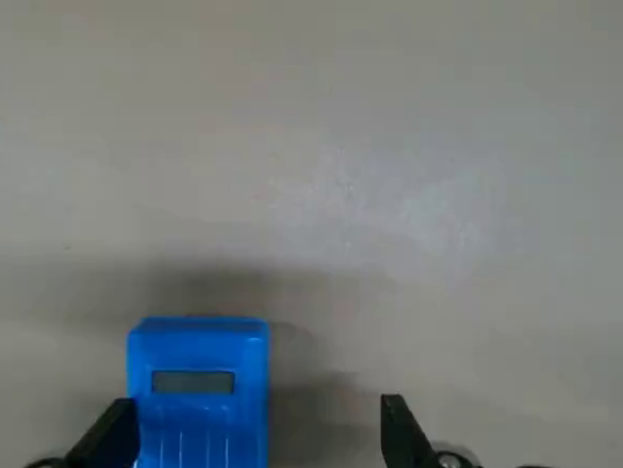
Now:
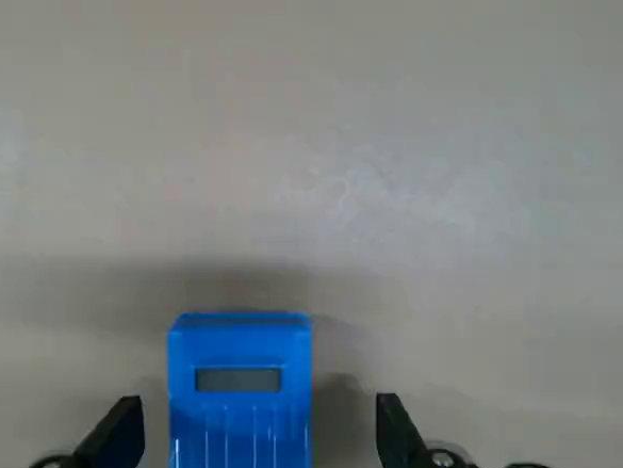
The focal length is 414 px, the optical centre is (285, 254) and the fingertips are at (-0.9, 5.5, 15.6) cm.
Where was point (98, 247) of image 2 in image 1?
[67, 249]
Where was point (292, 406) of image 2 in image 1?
[244, 409]
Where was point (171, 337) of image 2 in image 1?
[131, 339]
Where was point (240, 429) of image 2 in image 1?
[194, 430]
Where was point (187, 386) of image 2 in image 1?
[145, 387]
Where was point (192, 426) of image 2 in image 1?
[148, 427]
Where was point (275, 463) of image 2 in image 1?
[227, 464]
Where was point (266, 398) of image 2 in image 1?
[220, 400]
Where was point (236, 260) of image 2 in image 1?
[201, 265]
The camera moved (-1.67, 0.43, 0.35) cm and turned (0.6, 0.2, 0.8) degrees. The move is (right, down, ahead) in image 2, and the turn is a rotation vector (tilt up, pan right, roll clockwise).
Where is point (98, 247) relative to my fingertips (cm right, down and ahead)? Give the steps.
Same point in image 1: (67, 249)
Lens distortion: small
Corrected for the turn = (67, 249) rotated by (-0.6, -0.2, -0.8) degrees = (65, 256)
Disparity in x = 65 − 98 = -33 px
Pixels from centre = 65 − 285 = -220 px
Depth = (focal length × move right − pixels from centre × move ahead) ÷ disparity = (414 × (-1.67) − (-220) × 0.35) ÷ (-33) = (-691.38 − (-77)) ÷ (-33) = -614.38 ÷ (-33) = 18.6 cm
Right of the camera = (x − centre x) × depth ÷ focal length = (98 − 285) × 18.6 ÷ 414 = -8.4 cm
Down from the camera = (y − centre y) × depth ÷ focal length = (247 − 254) × 18.6 ÷ 414 = -0.3 cm
From the fingertips = (right, down, depth) − fingertips = (-8.4, -0.3, 18.6) − (-0.9, 5.5, 15.6) = (-7.5, -5.8, 3.0) cm
Would closing now pinch that exact spot? no
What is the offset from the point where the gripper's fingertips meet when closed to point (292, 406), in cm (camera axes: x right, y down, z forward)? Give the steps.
Same point in image 1: (244, 409)
Lens distortion: small
Corrected for the turn = (244, 409) rotated by (-0.6, -0.2, -0.8) degrees = (245, 415)
Disparity in x = 245 − 292 = -47 px
Pixels from centre = 245 − 285 = -40 px
Depth = (focal length × move right − pixels from centre × move ahead) ÷ disparity = (414 × (-1.67) − (-40) × 0.35) ÷ (-47) = (-691.38 − (-14)) ÷ (-47) = -677.38 ÷ (-47) = 14.4 cm
Right of the camera = (x − centre x) × depth ÷ focal length = (292 − 285) × 14.4 ÷ 414 = 0.2 cm
Down from the camera = (y − centre y) × depth ÷ focal length = (406 − 254) × 14.4 ÷ 414 = 5.3 cm
From the fingertips = (right, down, depth) − fingertips = (0.2, 5.3, 14.4) − (-0.9, 5.5, 15.6) = (1.1, -0.2, -1.2) cm
Would closing now pinch that exact spot? yes
